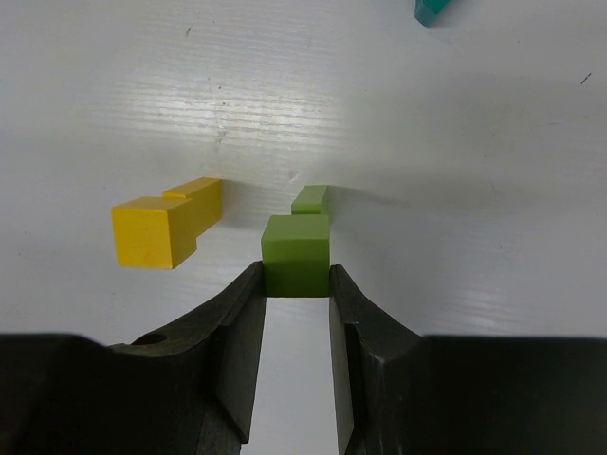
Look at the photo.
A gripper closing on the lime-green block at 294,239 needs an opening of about 1.0 in.
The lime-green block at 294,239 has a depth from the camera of 5.3 in.
